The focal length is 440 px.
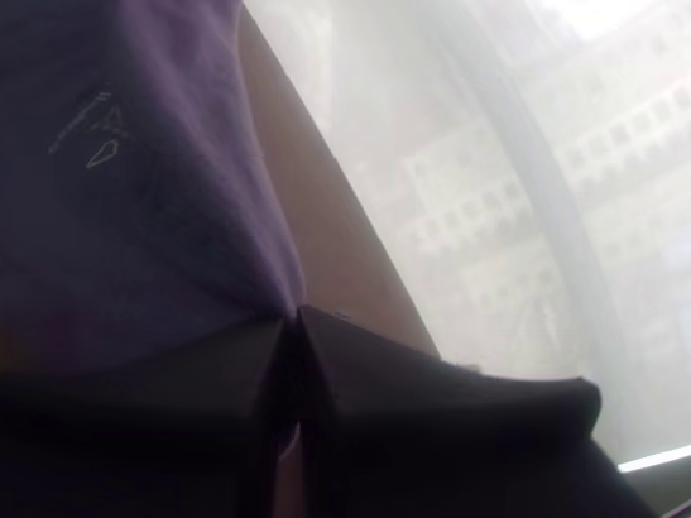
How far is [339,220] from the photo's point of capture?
1.630ft

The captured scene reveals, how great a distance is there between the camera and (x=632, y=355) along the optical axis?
0.610m

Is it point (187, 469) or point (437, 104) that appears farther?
point (437, 104)

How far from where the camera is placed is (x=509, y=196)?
2.145ft

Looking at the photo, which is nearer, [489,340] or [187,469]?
[187,469]

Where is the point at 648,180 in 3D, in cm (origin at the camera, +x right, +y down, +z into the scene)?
(45.3, -9.7, 52.0)

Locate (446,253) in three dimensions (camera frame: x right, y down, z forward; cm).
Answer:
(17.6, -0.7, 74.3)

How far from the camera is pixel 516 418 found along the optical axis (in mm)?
44

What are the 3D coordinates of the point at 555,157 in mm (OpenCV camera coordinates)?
(322, -143, 593)

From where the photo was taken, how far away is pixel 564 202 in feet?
1.998

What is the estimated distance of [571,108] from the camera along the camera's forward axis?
55.1 centimetres

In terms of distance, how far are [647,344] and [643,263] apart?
14.4cm

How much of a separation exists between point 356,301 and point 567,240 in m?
0.377

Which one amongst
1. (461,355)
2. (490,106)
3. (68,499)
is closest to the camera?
(68,499)

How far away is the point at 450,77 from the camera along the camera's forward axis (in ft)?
2.086

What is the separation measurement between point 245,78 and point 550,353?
0.652m

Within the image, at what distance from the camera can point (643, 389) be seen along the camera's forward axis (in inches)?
24.03

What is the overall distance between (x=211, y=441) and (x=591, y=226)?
0.684 meters

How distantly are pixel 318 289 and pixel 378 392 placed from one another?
0.389 m

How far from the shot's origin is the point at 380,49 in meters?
0.678

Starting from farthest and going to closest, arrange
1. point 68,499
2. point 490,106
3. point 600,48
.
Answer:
point 490,106 > point 600,48 > point 68,499

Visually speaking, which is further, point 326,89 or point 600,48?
point 326,89

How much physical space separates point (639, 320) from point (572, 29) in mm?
461
